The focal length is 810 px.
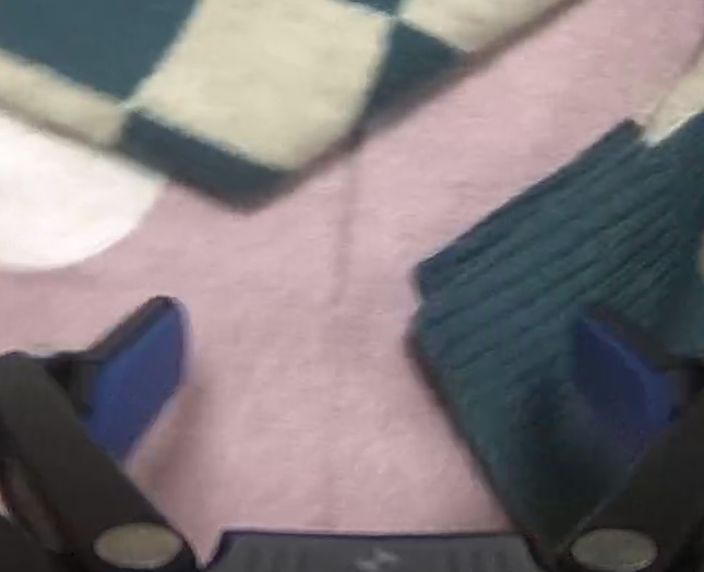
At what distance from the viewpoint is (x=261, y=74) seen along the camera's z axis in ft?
0.643

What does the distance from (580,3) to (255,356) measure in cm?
13.3

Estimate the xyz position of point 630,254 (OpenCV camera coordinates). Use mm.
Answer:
(66, -6, 186)

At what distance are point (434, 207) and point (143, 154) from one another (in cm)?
7.4

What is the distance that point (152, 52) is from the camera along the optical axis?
19.3cm

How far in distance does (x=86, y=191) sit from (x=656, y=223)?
0.456 feet

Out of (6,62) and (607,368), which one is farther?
(6,62)

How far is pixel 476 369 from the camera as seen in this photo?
183 mm

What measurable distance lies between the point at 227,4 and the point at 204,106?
1.15 inches

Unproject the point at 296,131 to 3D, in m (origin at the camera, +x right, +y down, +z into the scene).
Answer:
(-0.014, -0.038, 0.197)

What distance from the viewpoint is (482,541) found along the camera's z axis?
68mm

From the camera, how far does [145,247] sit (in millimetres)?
193

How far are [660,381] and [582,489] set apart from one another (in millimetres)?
74

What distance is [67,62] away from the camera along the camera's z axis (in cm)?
19.1

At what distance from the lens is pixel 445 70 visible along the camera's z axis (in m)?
0.203

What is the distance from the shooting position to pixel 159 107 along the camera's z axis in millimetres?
190

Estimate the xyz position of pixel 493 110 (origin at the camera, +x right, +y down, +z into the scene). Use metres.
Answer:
(0.038, -0.046, 0.209)

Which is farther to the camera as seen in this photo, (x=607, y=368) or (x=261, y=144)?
(x=261, y=144)

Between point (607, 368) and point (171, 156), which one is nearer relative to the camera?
point (607, 368)

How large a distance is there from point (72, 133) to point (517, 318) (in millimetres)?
117

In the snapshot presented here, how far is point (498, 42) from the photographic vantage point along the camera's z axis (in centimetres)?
21.2
